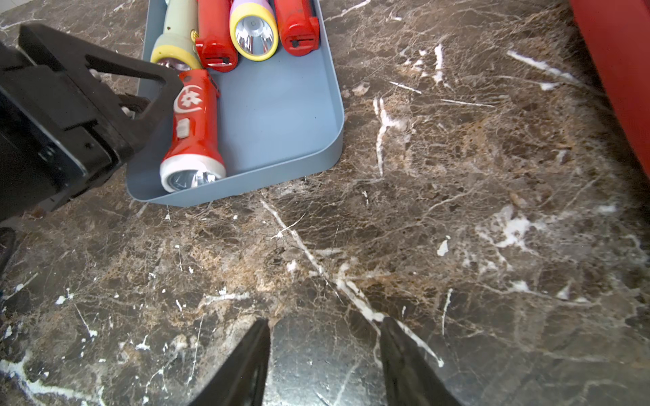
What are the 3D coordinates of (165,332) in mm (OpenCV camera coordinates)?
(-132, 102, 190)

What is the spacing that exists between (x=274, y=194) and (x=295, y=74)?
0.120 meters

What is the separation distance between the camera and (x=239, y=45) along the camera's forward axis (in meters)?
0.225

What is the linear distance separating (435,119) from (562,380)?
176mm

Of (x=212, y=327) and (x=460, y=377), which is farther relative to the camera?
(x=212, y=327)

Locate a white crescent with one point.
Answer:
(179,104)

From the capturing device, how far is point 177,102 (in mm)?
209

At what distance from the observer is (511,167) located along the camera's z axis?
0.167 m

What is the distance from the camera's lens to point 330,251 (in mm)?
179

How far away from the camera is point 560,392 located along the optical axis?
129 millimetres

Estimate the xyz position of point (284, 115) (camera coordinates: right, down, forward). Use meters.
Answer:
(-0.037, -0.078, 0.222)

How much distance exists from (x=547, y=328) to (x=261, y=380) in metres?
0.168

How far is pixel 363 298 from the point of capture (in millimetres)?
164

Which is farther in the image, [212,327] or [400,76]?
[400,76]

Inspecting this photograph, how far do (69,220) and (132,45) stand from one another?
232 millimetres

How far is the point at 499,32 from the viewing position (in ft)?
0.651

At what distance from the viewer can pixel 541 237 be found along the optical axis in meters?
0.151

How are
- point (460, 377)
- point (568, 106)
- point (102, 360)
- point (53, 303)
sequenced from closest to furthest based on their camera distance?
point (460, 377) → point (568, 106) → point (102, 360) → point (53, 303)
